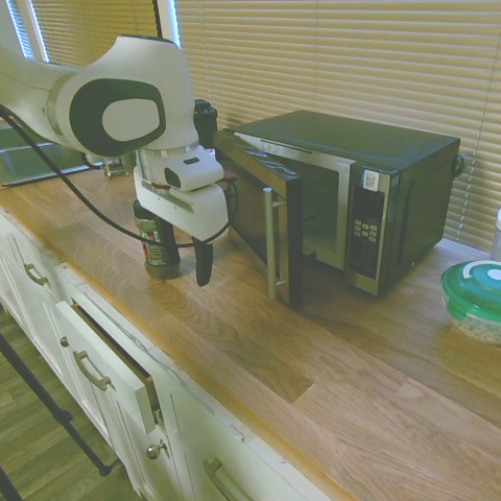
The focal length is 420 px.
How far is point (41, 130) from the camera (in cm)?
50.0
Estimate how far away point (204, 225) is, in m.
0.553
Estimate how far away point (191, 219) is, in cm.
57.5
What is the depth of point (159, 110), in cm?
49.4
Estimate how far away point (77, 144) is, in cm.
46.9
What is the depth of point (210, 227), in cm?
55.9
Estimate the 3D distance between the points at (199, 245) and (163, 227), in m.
0.101
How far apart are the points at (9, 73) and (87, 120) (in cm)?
12.4
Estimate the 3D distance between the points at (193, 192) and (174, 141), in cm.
7.1
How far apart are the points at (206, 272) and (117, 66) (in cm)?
30.5
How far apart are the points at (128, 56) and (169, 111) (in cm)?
7.3
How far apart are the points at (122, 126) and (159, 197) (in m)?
0.168
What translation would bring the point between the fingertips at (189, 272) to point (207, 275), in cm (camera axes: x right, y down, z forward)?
3.8, 0.1, -3.8
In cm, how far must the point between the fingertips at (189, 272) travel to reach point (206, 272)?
5.6
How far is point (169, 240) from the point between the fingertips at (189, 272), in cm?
6.2
